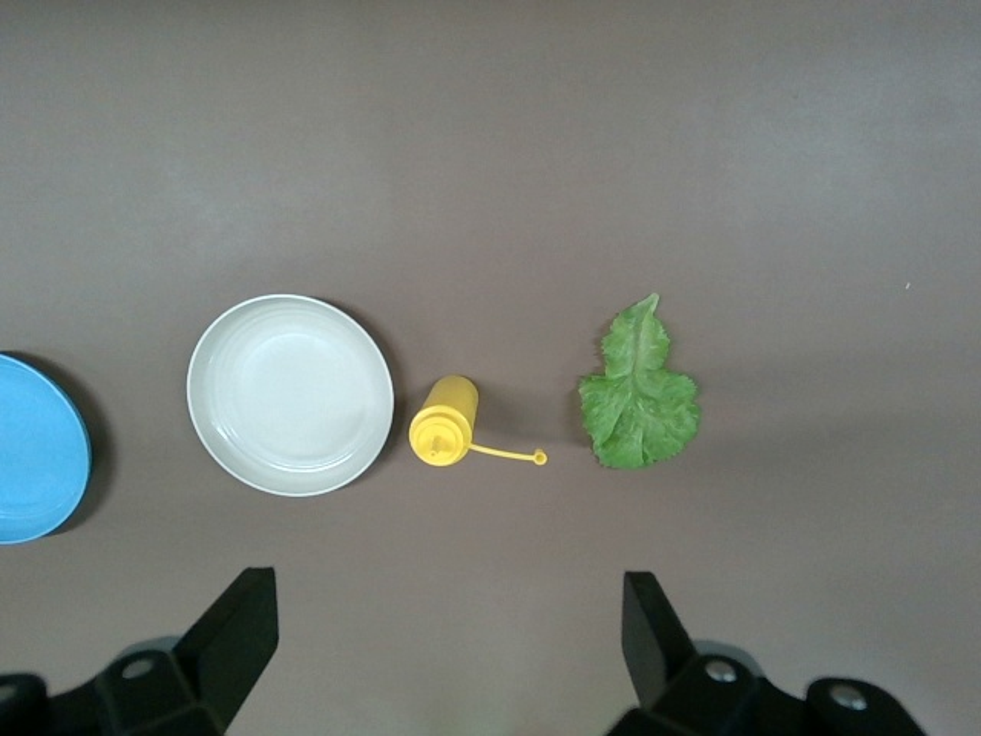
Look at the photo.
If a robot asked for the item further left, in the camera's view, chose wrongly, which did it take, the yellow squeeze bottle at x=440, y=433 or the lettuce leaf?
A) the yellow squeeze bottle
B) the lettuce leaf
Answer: B
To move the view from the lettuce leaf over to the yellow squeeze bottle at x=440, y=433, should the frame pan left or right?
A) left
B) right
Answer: A
